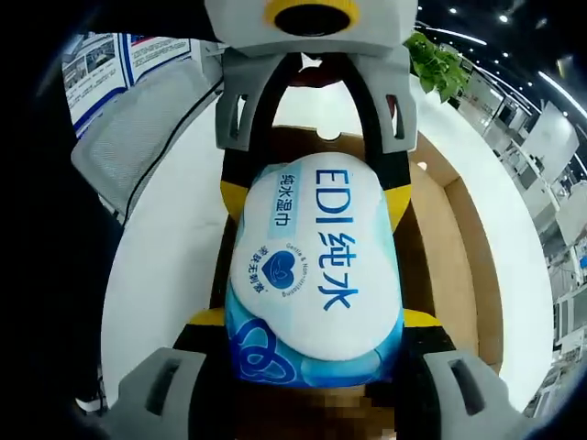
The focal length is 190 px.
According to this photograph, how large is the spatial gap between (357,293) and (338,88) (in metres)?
0.67

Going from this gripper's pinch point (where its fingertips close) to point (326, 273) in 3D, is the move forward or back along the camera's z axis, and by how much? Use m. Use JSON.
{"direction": "back", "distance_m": 0.057}

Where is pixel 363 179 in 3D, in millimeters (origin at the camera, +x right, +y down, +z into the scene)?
(28, -23, 94)

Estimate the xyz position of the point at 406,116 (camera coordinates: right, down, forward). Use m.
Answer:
(0.051, -0.056, 0.080)

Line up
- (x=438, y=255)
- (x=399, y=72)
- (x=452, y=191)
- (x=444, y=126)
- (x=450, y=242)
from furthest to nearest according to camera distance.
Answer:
1. (x=444, y=126)
2. (x=452, y=191)
3. (x=450, y=242)
4. (x=438, y=255)
5. (x=399, y=72)

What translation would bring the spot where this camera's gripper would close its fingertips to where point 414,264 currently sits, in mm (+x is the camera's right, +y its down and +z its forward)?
(75, -23, 12)

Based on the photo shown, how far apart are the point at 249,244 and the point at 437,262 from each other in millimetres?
153

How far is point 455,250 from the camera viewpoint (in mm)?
178

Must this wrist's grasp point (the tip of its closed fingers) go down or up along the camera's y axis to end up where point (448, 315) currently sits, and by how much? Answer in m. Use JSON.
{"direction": "down", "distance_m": 0.023}

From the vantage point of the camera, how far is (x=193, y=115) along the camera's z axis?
359 mm

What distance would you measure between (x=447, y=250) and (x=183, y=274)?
11.61 inches

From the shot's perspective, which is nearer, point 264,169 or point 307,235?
point 307,235

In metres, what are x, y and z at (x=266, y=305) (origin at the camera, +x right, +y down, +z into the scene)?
(-0.016, 0.030, 0.066)

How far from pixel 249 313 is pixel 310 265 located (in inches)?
1.22

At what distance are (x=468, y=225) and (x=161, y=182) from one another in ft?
1.60

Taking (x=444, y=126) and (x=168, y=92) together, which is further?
(x=444, y=126)

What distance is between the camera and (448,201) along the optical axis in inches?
9.55

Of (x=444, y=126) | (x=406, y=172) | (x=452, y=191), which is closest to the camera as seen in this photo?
(x=406, y=172)

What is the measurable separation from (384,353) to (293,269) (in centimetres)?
5.0

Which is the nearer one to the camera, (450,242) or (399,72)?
(399,72)

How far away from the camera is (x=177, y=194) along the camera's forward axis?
245 mm

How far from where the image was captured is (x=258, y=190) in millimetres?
95

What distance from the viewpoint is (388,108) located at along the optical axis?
0.08 m

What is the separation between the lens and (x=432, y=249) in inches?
5.72

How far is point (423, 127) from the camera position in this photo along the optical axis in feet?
1.52

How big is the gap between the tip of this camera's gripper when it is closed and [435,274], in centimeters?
9.4

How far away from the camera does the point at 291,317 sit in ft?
0.21
